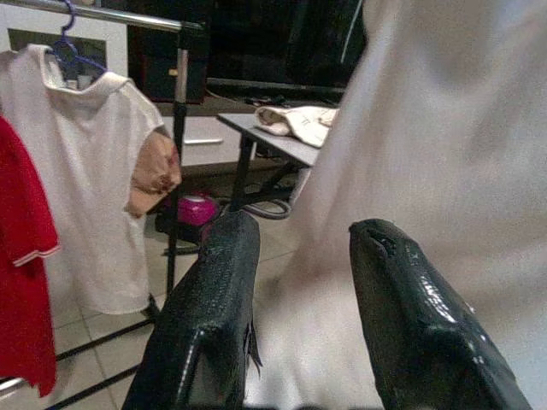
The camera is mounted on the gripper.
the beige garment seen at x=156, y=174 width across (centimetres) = 8.1
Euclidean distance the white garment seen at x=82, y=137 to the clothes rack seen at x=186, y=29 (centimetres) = 29.5
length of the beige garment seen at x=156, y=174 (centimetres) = 15.3
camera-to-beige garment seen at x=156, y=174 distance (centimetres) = 63.5
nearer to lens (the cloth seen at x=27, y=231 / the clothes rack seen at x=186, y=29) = cloth
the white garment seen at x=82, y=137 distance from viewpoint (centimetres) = 64.0
